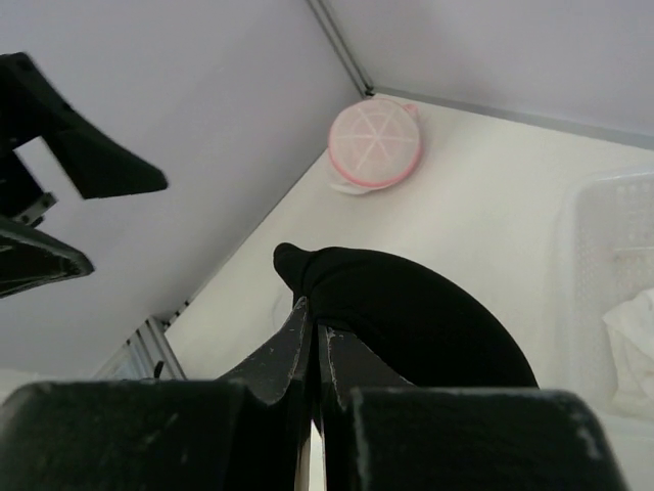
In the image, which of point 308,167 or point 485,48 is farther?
point 308,167

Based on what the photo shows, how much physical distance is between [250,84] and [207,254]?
379 millimetres

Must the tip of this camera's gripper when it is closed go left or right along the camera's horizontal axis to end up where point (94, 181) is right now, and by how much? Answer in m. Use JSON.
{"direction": "left", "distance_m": 0.161}

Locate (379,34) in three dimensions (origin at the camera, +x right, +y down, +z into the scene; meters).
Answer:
(0.102, -0.413, 0.766)

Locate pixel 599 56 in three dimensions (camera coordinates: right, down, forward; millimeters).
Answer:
(341, -240, 495)

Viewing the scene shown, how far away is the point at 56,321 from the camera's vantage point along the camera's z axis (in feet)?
2.55

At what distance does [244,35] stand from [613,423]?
803 millimetres

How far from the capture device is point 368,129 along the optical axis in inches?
26.62

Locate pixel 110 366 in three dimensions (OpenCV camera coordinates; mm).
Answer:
(-470, 256, 864)

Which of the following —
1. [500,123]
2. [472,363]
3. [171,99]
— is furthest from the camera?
[171,99]

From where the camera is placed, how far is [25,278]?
8.06 inches

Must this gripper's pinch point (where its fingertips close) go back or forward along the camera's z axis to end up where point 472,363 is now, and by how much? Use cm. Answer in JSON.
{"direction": "back", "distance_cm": 3.1}

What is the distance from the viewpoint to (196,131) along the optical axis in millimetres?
784

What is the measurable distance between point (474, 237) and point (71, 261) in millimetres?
514

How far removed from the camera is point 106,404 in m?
0.03

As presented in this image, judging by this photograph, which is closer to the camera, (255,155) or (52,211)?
(52,211)

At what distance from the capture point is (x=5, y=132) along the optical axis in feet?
0.81

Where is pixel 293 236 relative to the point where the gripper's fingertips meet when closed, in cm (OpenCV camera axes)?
(-6.1, -4.4, 63.6)

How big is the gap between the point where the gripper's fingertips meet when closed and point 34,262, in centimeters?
15.2

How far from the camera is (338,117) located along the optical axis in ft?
2.27

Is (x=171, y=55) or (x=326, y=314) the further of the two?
(x=171, y=55)

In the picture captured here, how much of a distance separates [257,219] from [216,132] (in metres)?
0.22

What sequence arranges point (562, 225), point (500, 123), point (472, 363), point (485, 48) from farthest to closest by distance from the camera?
point (500, 123), point (485, 48), point (562, 225), point (472, 363)

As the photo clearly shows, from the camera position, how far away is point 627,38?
1.489ft

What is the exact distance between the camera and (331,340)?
0.324 feet

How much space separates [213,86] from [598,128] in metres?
0.66

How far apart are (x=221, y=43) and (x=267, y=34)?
0.10 meters
